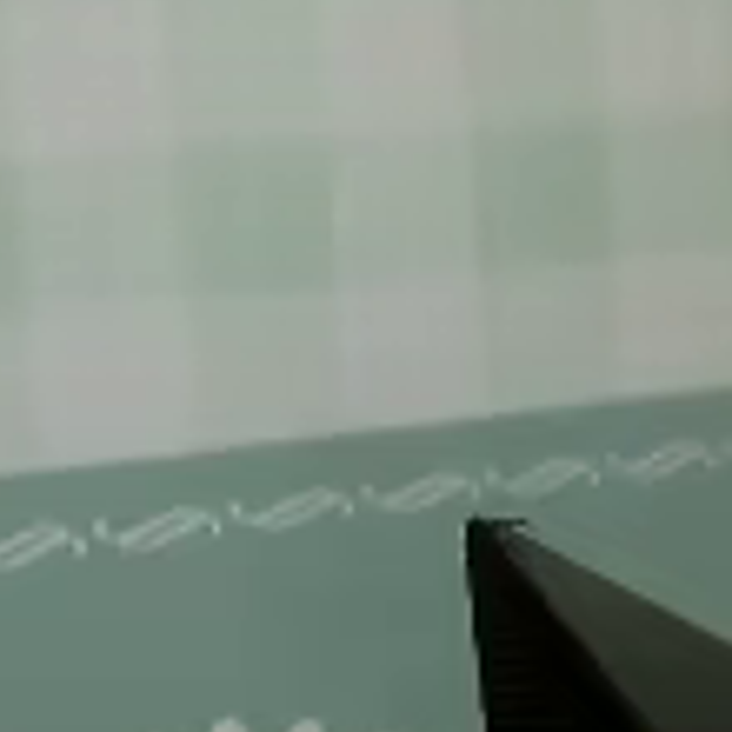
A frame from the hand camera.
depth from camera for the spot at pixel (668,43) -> Approx. 16.9 in
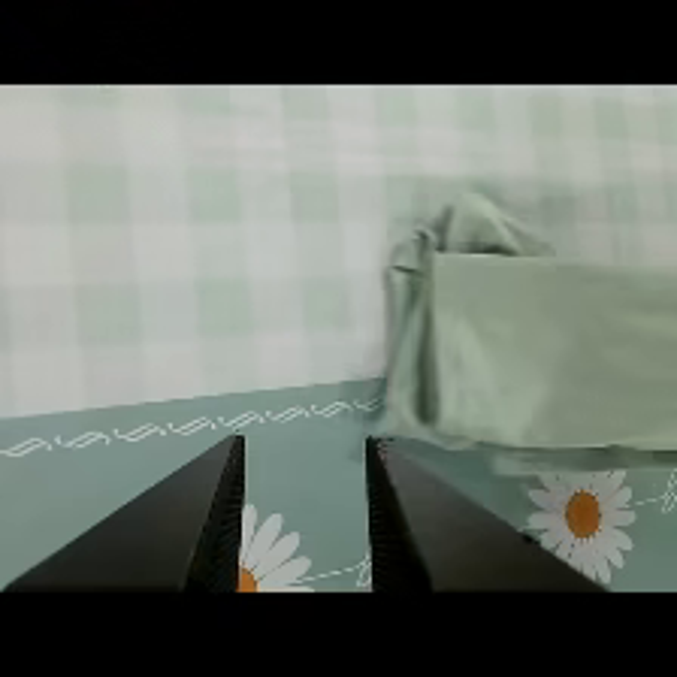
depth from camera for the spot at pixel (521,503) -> Approx. 22.8 in
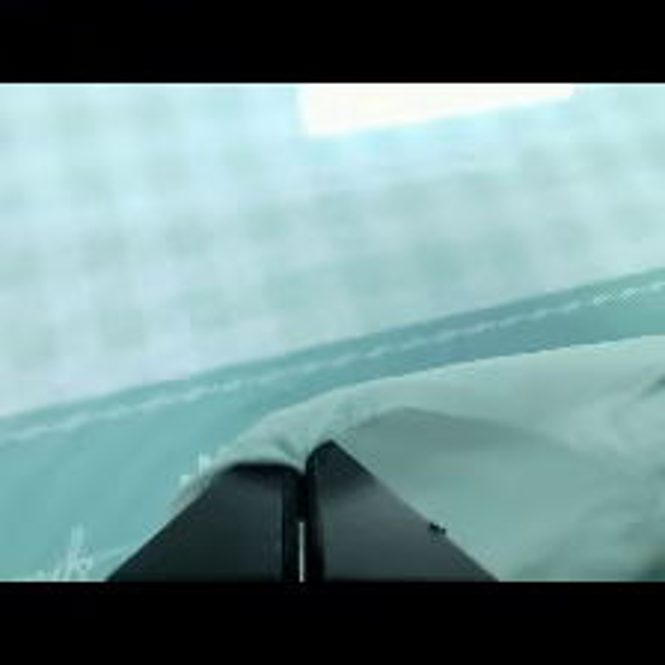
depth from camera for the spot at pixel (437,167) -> Approx. 29.2 in
